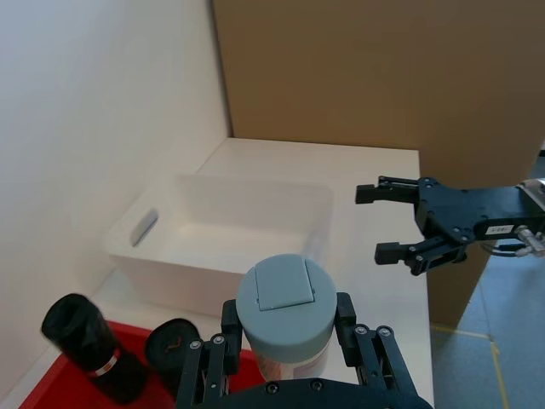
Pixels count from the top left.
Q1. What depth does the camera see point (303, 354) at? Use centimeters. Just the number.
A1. 16.8

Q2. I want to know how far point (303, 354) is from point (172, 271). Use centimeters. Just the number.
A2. 29.1

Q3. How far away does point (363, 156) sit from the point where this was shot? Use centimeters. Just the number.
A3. 80.5

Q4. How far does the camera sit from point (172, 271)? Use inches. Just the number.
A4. 16.6

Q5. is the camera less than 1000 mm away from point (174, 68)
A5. yes

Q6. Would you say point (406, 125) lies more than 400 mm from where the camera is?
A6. yes

